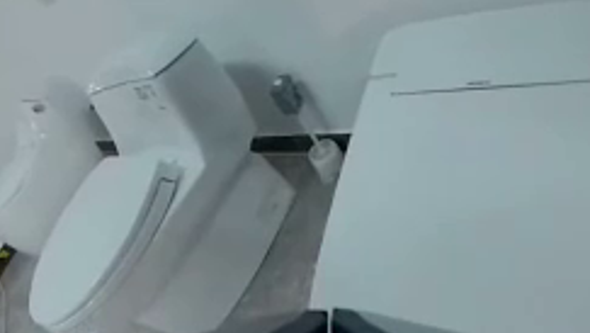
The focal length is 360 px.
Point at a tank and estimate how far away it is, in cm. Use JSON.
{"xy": [161, 93], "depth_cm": 77.6}
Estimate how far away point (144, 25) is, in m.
1.09
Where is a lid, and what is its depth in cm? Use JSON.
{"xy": [108, 224], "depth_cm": 73.2}
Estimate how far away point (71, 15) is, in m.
1.19
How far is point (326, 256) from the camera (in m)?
0.43
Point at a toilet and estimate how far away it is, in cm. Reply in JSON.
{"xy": [161, 241], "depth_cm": 74.3}
